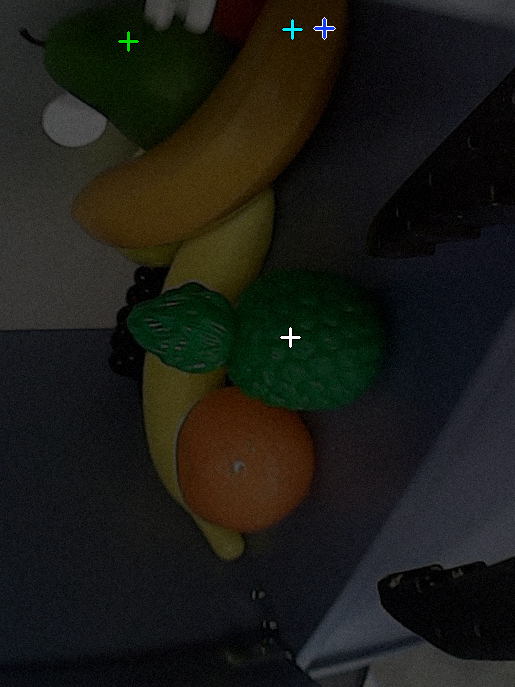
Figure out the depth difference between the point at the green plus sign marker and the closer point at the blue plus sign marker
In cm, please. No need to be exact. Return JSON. {"estimate_cm": 5}
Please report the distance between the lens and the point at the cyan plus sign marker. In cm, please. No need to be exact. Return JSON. {"estimate_cm": 22}
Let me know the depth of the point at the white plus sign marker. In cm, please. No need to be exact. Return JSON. {"estimate_cm": 20}
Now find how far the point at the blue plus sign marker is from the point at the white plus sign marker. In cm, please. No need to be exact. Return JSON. {"estimate_cm": 11}
